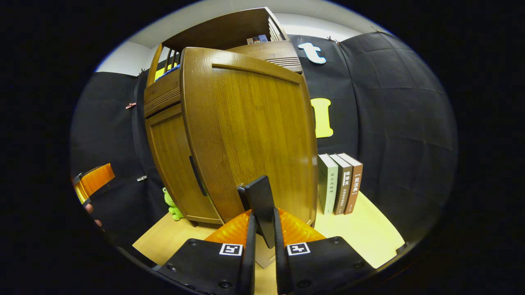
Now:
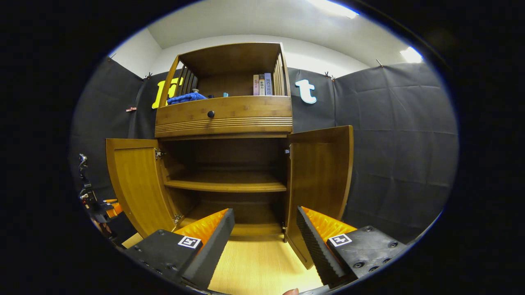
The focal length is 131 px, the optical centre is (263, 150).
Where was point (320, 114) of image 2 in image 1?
[334, 74]
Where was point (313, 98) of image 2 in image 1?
[322, 58]
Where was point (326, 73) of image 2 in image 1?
[329, 38]
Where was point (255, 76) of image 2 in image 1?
[248, 39]
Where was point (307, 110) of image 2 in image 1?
[318, 70]
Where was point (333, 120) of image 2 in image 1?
[349, 79]
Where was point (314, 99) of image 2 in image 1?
[323, 59]
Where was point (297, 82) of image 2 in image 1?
[300, 45]
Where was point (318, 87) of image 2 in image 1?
[324, 49]
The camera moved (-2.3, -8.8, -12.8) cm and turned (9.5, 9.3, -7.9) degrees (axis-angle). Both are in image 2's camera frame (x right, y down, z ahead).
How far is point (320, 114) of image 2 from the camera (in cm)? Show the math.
In image 1: (334, 74)
Lens distortion: too large to triangulate
Depth by eye ~ 106.0 cm
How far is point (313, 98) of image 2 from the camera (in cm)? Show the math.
In image 1: (322, 58)
Lens distortion: too large to triangulate
Depth by eye ~ 103.4 cm
